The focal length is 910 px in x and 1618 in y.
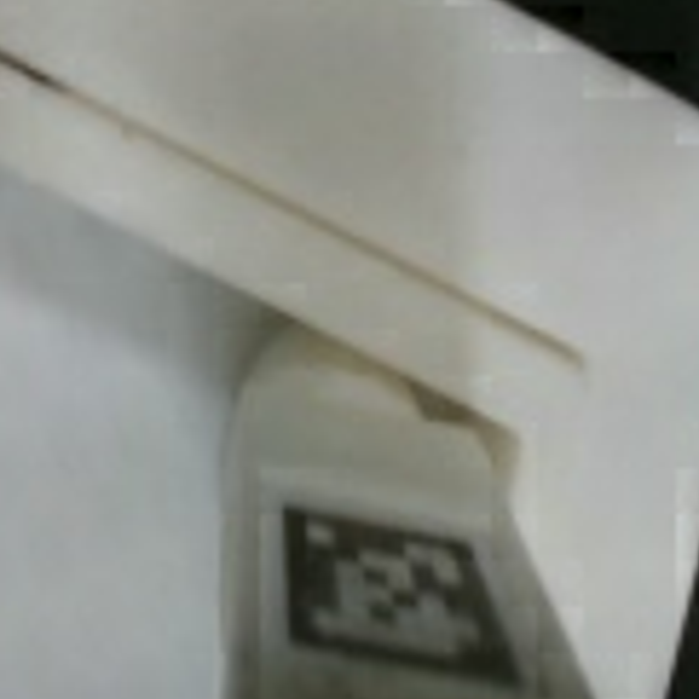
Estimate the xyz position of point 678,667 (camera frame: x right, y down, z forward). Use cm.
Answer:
(5.5, 3.0, 15.3)

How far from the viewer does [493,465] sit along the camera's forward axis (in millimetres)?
118

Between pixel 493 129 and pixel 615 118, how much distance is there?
0.015m

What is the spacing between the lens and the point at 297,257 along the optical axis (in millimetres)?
111

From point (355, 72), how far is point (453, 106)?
12 millimetres

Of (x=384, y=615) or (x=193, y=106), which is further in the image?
(x=193, y=106)

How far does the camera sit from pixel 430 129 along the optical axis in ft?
0.363

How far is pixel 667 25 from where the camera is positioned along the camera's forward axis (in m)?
0.140

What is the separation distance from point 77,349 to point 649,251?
0.267 feet

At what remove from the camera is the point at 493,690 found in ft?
0.254

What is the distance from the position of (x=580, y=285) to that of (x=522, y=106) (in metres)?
0.015

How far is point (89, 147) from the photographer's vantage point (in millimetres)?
107

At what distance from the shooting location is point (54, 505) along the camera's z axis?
140 mm

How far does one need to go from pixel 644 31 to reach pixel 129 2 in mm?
77

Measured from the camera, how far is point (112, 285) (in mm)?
136

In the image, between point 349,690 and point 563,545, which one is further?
point 563,545

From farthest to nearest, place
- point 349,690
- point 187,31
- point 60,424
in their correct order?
point 60,424, point 187,31, point 349,690

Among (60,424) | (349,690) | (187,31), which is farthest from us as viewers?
(60,424)

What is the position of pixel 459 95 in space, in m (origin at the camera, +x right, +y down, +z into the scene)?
(0.013, -0.017, 0.110)

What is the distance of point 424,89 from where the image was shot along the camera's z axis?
11.0 centimetres

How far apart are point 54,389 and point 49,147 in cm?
3.6

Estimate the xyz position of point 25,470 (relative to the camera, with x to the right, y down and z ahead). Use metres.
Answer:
(-0.050, 0.010, 0.138)

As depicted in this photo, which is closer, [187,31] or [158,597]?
[187,31]
